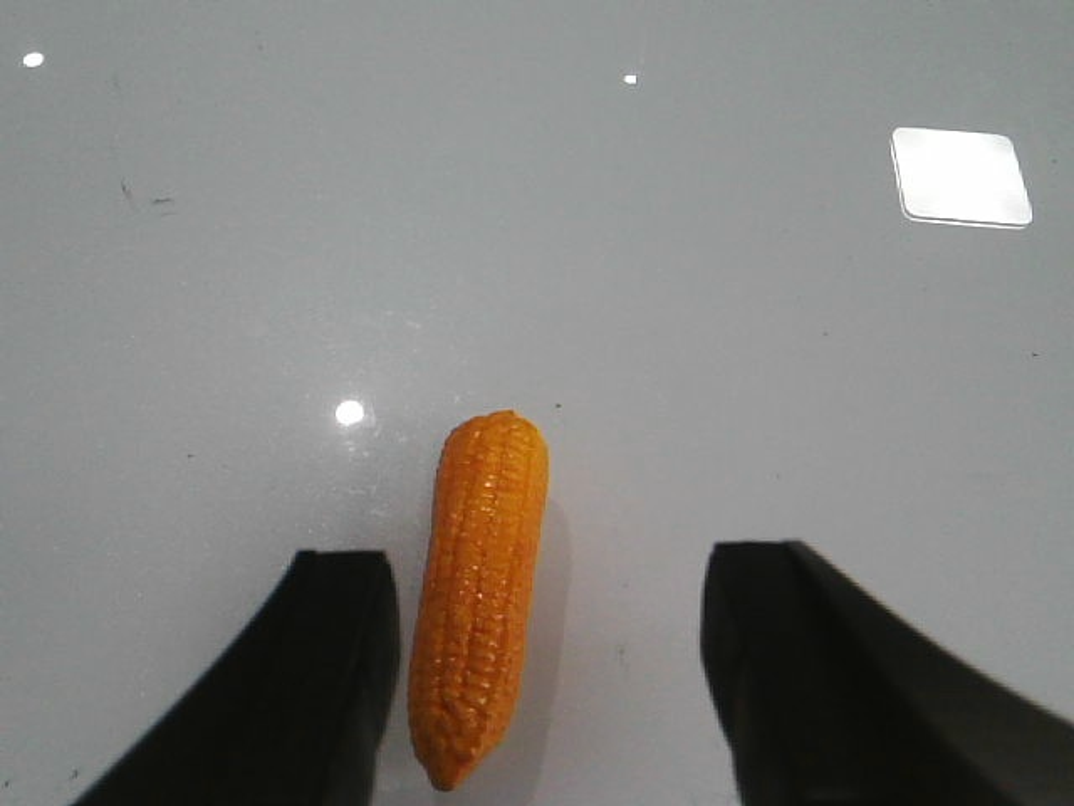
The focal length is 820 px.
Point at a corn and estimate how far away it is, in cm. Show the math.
Pixel: (467, 655)
Edges: (423, 593), (530, 608)
Apparent size = sqrt((530 - 423)^2 + (608 - 593)^2) = 108 px
True size ≈ 3.9 cm
Depth = focal length * true size / apparent size = 820 * 3.9 / 108 = 29.6 cm
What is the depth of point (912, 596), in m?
0.33
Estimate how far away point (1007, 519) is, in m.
0.35
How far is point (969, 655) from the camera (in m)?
0.32
